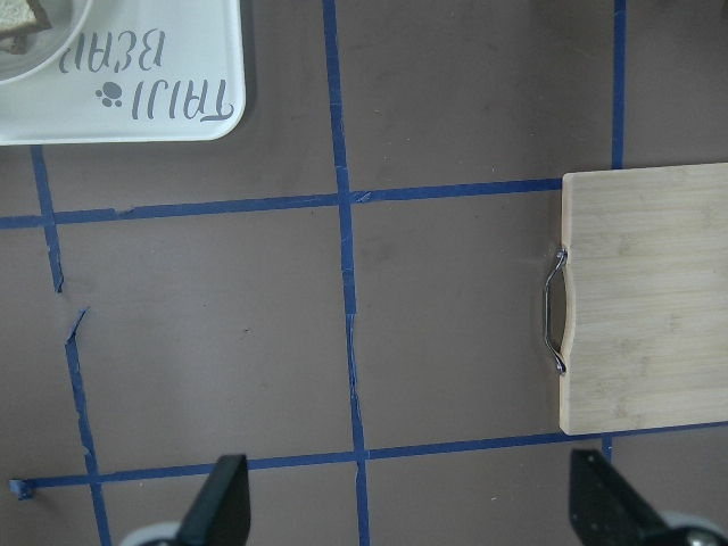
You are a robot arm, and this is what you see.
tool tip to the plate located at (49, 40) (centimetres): 43.1
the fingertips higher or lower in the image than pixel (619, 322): lower
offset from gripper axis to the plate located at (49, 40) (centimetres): left 25.9, up 21.0
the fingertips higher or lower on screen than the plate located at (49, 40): lower
